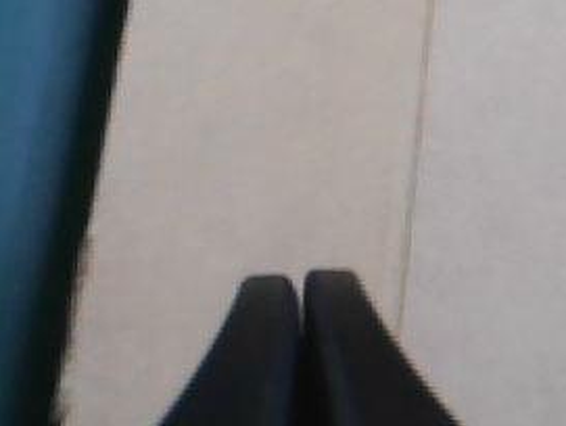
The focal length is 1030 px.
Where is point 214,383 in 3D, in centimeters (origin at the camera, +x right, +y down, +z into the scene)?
(-0.6, 1.5, 9.4)

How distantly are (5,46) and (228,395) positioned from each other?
194 mm

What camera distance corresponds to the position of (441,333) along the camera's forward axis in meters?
0.31

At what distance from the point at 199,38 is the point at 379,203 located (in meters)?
0.07

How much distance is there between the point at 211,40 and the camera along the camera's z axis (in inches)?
11.27

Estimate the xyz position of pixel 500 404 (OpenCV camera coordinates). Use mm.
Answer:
(64, 55, 314)

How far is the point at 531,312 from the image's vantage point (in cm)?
31.8

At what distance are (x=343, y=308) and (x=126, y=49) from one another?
18.4 cm

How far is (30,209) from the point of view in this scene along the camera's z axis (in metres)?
0.27

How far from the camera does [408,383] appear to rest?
0.09 metres

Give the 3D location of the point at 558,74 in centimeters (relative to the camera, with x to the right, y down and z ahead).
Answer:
(8.8, -4.4, 32.6)

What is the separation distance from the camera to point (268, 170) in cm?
29.2

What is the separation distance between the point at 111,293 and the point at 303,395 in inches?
7.10

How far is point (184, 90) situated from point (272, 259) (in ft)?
0.17

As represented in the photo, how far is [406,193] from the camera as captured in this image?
0.31 metres

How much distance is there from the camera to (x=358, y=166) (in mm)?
301

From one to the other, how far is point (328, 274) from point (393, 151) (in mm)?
190

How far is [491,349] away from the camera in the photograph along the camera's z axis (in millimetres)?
313
